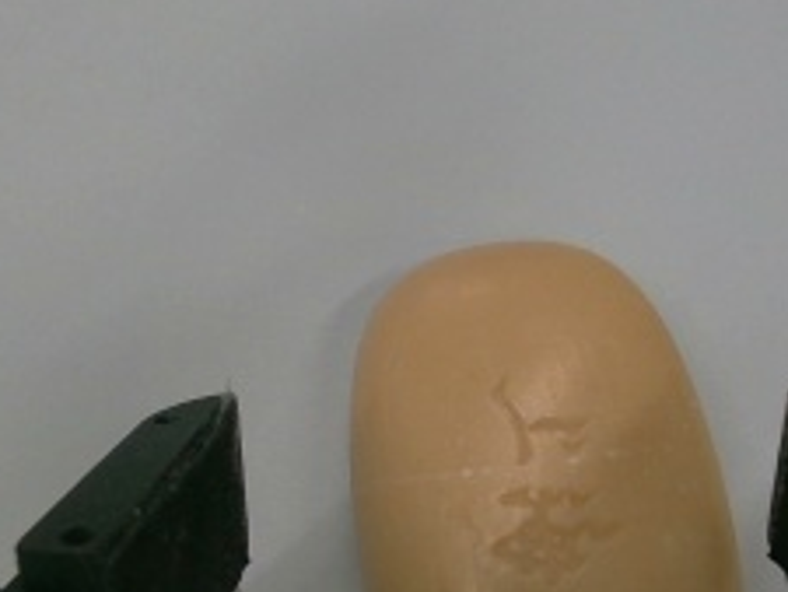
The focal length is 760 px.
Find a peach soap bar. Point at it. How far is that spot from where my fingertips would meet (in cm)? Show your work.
Where the fingertips would meet: at (495, 446), depth ≈ 11.4 cm
Peach soap bar: at (548, 516), depth ≈ 10.9 cm
Forward = object depth - fingertip depth = 10.9 - 11.4 = -0.5 cm
Right of the fingertips ≈ 0.7 cm
Down from the fingertips ≈ 1.0 cm
Total distance = sqrt(forward^2 + right^2 + down^2) = sqrt((-0.5)^2 + 0.7^2 + 1.0^2) = 1.3 cm
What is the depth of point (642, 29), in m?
0.172
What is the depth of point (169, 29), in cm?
17.7
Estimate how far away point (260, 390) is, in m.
0.145
